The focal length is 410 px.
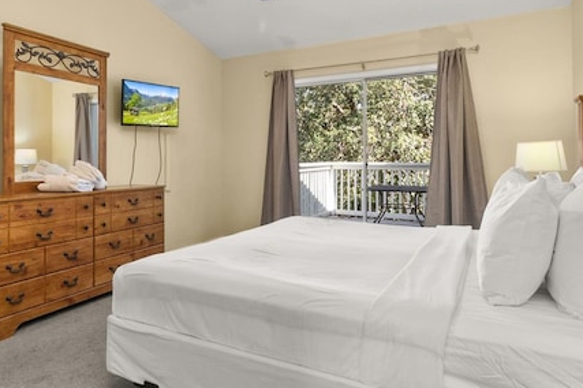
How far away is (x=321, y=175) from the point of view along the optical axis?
642 centimetres

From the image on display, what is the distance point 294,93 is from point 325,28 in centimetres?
85

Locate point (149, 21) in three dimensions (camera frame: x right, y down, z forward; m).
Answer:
(-1.55, -1.88, 4.17)

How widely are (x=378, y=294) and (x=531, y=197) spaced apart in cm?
61

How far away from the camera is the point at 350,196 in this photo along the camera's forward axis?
6581 mm

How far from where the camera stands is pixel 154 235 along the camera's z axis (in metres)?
3.68

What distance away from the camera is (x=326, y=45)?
4.71 meters

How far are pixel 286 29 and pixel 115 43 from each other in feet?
6.11

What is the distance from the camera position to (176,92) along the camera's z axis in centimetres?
440

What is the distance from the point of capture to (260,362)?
4.82ft

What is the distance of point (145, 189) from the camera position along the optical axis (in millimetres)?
3517

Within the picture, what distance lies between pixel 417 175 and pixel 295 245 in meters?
4.21

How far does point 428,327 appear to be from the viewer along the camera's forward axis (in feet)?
4.17

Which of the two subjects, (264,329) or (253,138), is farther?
(253,138)

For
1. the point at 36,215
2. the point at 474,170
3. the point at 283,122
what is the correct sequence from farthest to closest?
the point at 283,122 > the point at 474,170 > the point at 36,215

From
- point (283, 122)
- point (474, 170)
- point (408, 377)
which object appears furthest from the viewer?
point (283, 122)

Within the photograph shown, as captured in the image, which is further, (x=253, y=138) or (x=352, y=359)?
(x=253, y=138)

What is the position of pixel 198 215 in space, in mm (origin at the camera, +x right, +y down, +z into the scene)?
(-1186, 260, 5075)

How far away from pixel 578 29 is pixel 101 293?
14.7 ft

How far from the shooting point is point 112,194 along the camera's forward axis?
3.19 m

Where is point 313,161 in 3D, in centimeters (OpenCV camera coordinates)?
(29, -47, 581)

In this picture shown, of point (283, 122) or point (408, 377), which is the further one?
point (283, 122)

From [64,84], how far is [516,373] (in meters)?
3.47
